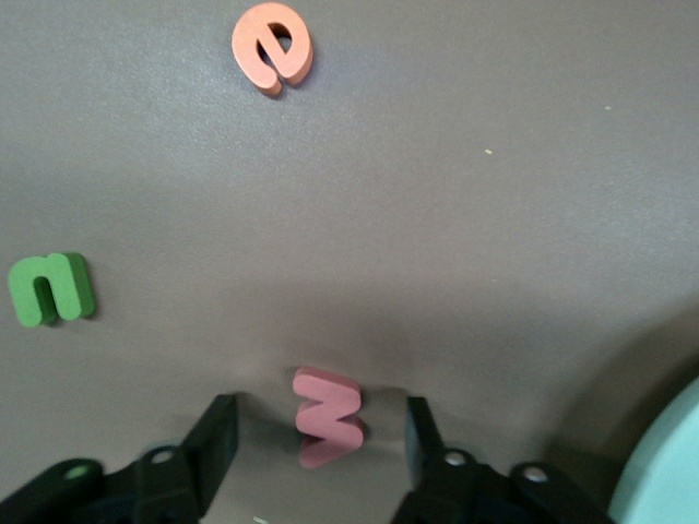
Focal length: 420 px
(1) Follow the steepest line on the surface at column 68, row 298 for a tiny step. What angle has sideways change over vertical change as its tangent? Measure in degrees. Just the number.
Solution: 88
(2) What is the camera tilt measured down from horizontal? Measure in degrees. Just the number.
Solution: 84
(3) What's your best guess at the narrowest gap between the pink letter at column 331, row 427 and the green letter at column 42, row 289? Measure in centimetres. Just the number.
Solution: 7.6
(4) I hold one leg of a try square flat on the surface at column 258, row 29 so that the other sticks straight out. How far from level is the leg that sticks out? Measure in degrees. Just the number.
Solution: 88
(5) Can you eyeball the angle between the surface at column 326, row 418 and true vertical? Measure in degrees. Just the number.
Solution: 88
